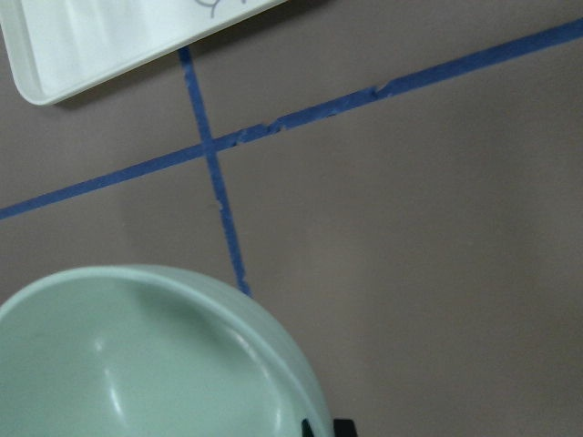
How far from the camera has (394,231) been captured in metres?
0.275

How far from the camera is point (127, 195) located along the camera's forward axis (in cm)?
35.2

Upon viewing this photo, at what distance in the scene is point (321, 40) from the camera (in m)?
0.279

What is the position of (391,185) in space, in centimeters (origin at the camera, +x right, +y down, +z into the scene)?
(6.4, -2.1, 27.3)

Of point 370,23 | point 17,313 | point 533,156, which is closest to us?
point 17,313

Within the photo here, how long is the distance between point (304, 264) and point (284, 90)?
12.3cm

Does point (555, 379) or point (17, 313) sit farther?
point (555, 379)

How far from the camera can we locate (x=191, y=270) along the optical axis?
334 millimetres

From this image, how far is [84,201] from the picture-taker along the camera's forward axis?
371mm

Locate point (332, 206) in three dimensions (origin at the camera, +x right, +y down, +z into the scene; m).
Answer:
(0.027, -0.008, 0.289)

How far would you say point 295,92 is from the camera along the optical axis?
0.289 metres

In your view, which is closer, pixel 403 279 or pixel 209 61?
pixel 403 279

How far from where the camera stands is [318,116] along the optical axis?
28.5 cm

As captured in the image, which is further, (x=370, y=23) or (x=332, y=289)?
(x=332, y=289)

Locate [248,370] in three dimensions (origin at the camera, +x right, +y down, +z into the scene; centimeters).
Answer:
(-2.0, 6.9, 18.9)

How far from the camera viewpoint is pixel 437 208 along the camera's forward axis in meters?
0.264

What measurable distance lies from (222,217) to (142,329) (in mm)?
143

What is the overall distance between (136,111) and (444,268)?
10.30 inches

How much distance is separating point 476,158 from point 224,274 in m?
0.196

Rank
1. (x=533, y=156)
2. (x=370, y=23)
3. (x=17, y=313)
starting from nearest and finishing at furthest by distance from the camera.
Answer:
1. (x=17, y=313)
2. (x=533, y=156)
3. (x=370, y=23)

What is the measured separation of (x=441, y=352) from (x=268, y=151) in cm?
17.9

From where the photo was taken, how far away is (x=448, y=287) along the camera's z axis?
26.7 centimetres

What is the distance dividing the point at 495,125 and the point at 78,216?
0.339 meters
